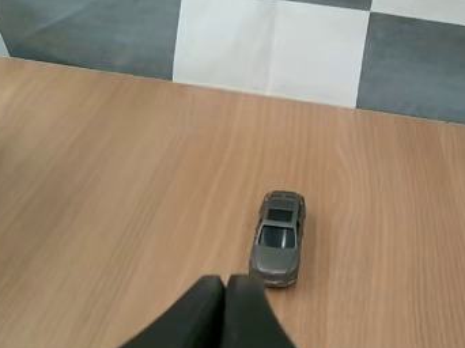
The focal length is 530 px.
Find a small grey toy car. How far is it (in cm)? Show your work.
Position in the image: (275, 260)
Edge pixels: (254, 235), (301, 241)
Size in the image = √((301 − 254)² + (241 − 235)²) = 47 px
True size ≈ 2.6 cm
Distance from the camera = focal length × true size / size in the image = 530 × 2.6 / 47 = 29.3 cm
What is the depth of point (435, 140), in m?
0.42
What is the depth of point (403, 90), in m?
0.44
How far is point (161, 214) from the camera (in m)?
0.32
